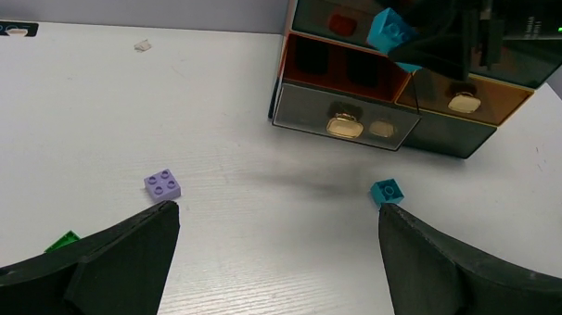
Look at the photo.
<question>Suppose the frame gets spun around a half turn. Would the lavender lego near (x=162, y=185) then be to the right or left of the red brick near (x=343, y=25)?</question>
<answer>right</answer>
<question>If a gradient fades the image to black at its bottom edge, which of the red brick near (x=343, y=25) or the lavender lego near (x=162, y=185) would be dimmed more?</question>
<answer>the lavender lego</answer>
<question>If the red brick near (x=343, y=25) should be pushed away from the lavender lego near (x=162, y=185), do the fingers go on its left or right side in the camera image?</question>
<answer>left</answer>
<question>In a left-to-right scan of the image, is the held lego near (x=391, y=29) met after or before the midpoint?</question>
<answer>after</answer>
